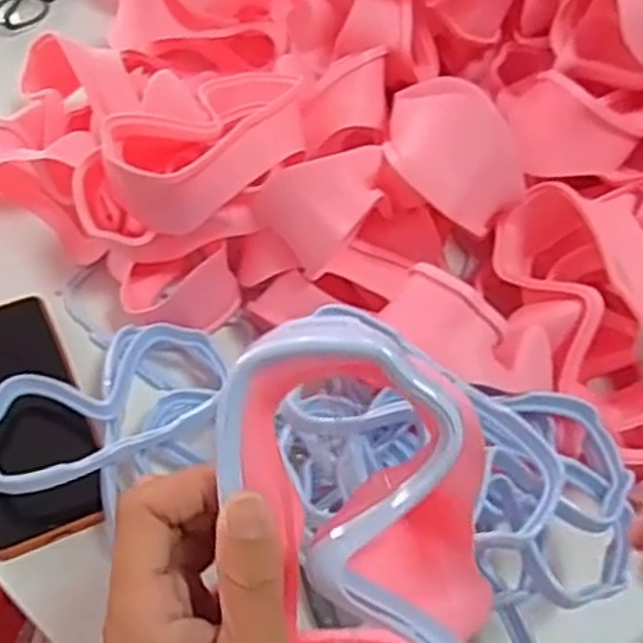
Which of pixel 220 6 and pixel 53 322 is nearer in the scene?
pixel 53 322

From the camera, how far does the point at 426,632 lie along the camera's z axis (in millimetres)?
269

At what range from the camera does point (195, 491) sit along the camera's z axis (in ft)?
0.893

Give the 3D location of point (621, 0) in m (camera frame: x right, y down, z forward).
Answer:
(0.181, -0.194, 0.522)

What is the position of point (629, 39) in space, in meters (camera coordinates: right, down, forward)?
(0.187, -0.173, 0.528)

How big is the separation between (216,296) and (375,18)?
0.733 ft

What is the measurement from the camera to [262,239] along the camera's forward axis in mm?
532

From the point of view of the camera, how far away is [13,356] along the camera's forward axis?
521 mm

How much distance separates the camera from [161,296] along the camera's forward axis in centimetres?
54.2

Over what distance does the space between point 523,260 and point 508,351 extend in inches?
3.74

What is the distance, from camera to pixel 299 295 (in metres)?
0.516

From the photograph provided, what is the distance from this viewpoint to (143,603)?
0.826 ft

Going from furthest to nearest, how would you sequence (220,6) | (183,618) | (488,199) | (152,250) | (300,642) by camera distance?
1. (220,6)
2. (152,250)
3. (488,199)
4. (300,642)
5. (183,618)

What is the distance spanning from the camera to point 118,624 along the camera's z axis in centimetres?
25.2

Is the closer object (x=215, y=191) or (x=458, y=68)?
(x=215, y=191)

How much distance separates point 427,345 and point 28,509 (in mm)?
249

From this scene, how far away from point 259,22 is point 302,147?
0.157 m

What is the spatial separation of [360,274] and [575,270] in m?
0.128

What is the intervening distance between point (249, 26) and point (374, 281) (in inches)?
9.52

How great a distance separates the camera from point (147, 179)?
1.547 ft

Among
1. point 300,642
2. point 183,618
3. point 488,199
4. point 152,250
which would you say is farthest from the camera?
point 152,250

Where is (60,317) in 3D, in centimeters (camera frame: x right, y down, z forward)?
(-17.4, -0.3, 54.8)

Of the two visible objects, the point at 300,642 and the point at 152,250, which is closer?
the point at 300,642
